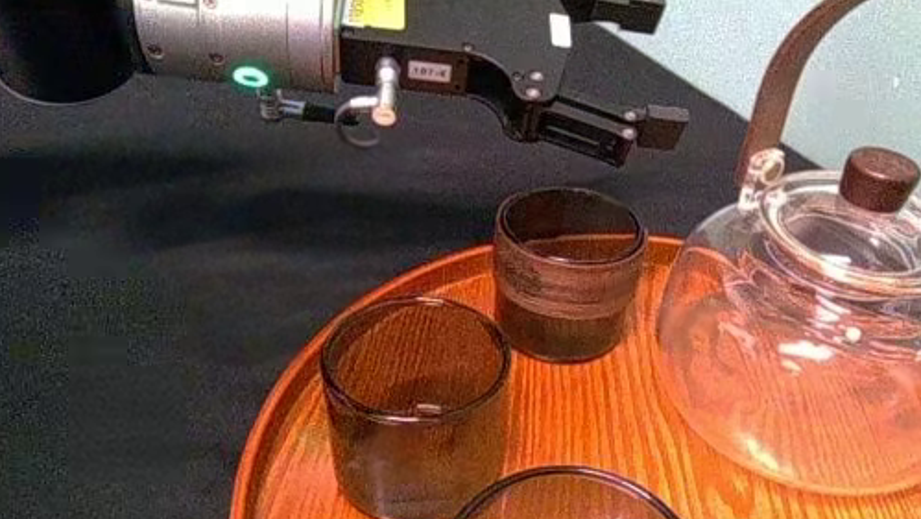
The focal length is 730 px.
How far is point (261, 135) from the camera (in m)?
0.52
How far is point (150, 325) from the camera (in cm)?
35.2
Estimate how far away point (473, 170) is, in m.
0.51
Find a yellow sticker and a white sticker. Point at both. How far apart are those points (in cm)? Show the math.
Yellow sticker: pixel (370, 8), depth ≈ 31.0 cm
White sticker: pixel (560, 23), depth ≈ 32.8 cm
Offset in the image plane ≈ 8.2 cm
Depth offset = 32.8 - 31.0 = 1.8 cm
Distance = √(offset in the image plane² + depth offset²) = √(8.2² + 1.8²) = 8.4 cm
